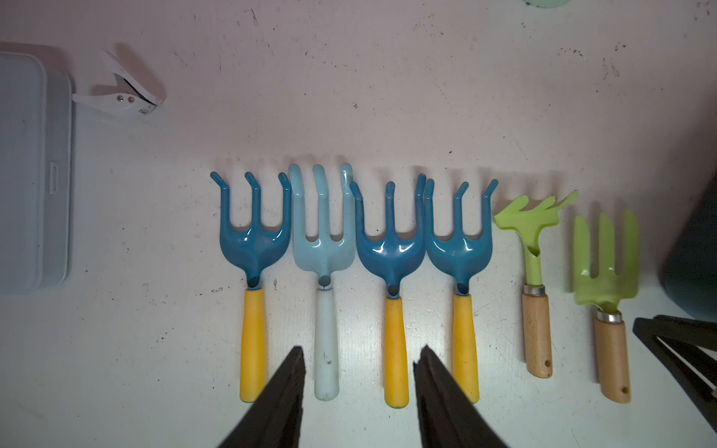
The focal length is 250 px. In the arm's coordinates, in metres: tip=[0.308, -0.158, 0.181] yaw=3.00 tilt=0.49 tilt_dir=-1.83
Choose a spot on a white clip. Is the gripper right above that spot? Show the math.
White clip: at (123, 103)
Spot straight below the gripper: (349, 274)
Offset right in the image ~ -0.208 m
Offset up in the image ~ 0.154 m
Image right, in the arm's axes = (cos(yaw), sin(yaw)) = (cos(3.00), sin(3.00)) = (-0.990, 0.141)
Image up, in the arm's axes = (-sin(yaw), cos(yaw)) = (-0.141, -0.990)
Move = offset right * image right + offset up * image up = -0.208 * (-0.990, 0.141) + 0.154 * (-0.141, -0.990) = (0.184, -0.182) m
Target = tip + move = (0.308, -0.158) + (0.184, -0.182) = (0.492, -0.340) m
Length of the move = sqrt(0.184**2 + (-0.182)**2) = 0.259 m
Lined up (within 0.02 m)? 0.259 >= 0.02, so no
